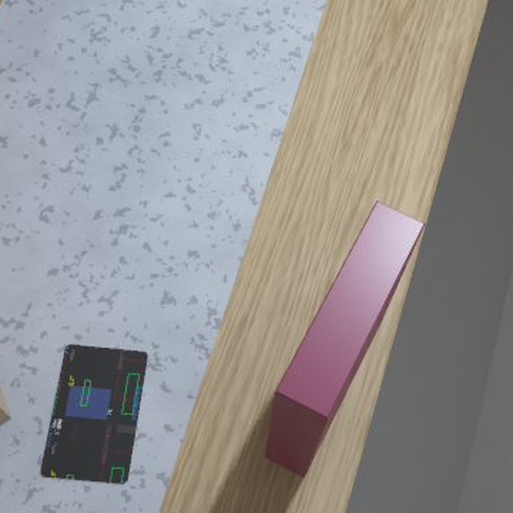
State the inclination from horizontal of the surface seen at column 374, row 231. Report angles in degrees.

0°

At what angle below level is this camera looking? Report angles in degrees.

66°

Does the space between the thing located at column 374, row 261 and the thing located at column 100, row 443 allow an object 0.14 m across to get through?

No

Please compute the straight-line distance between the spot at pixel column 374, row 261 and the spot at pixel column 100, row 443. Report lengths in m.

0.23 m

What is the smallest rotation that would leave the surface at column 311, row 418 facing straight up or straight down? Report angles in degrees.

89°

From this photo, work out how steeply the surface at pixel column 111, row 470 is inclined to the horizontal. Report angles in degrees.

0°

